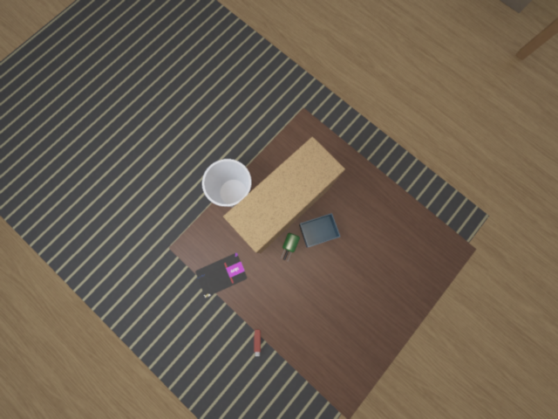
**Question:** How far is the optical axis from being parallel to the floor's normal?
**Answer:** 10 degrees

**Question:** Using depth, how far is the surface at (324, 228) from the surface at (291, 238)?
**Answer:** 7.7cm

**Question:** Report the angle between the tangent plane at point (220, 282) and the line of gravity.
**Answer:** 90 degrees

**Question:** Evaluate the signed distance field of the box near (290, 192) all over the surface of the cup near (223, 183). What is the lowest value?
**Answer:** 1.2cm

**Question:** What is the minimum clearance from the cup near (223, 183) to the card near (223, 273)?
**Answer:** 8.8cm

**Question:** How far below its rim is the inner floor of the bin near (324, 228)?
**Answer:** 2.2cm

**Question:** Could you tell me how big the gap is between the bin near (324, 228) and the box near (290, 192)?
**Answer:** 1.0cm

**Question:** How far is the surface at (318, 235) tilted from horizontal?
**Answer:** 0 degrees

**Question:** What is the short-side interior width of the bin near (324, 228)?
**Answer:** 4.4cm

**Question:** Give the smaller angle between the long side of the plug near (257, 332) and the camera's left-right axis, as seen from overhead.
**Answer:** 90 degrees

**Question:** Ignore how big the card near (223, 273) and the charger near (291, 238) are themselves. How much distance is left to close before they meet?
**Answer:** 7.4cm

